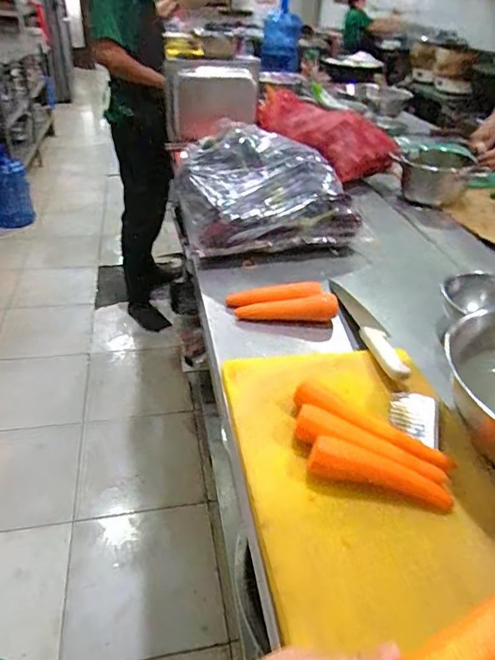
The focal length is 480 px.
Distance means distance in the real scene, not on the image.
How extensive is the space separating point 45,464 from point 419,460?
1540mm

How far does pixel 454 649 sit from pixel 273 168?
3.430ft

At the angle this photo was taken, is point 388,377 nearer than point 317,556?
No

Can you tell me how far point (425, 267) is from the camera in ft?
3.446

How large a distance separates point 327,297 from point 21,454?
54.97 inches

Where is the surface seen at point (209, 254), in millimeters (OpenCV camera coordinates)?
(-81, -161, 1028)

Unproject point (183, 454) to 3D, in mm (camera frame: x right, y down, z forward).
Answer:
(-224, 440, 1689)

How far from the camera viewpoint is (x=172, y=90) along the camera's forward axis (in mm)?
1719

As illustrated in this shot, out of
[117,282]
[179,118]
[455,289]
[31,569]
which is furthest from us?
[117,282]

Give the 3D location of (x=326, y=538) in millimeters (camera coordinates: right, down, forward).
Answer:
(84, 223, 512)

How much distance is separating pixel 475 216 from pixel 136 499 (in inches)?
55.00

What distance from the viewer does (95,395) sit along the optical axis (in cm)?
192.9

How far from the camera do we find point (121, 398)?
6.327 ft

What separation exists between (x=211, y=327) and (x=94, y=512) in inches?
42.05

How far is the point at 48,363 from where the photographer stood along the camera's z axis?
213.6 centimetres

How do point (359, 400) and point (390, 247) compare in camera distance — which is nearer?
point (359, 400)

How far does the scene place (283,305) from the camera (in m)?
0.884

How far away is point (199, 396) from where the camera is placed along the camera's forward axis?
1.821m

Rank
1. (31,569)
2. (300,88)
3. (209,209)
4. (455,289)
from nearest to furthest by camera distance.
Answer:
(455,289) < (209,209) < (31,569) < (300,88)

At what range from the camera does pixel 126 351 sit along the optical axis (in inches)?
83.63

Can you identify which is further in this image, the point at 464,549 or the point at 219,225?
the point at 219,225

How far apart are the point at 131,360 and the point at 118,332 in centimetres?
28.2

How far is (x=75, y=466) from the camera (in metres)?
1.757
